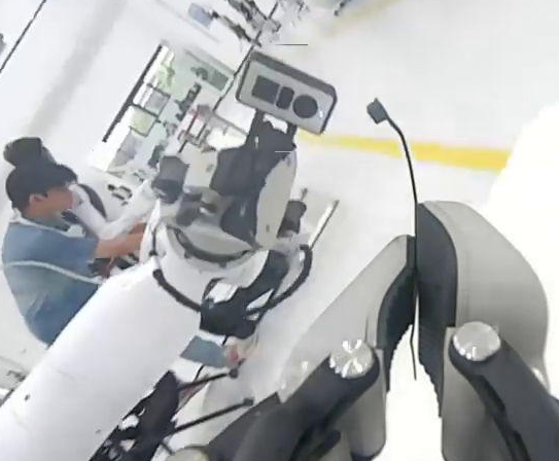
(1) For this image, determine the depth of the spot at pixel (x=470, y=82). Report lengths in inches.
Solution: 82.7 inches
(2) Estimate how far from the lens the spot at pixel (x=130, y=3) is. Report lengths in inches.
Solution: 266.4 inches
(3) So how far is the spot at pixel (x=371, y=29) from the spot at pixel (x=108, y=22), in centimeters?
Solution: 398.7 centimeters
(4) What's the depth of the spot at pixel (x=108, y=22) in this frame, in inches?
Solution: 265.1 inches
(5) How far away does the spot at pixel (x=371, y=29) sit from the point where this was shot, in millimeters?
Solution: 4072 millimeters
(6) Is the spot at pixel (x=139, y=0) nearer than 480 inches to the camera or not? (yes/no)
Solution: yes
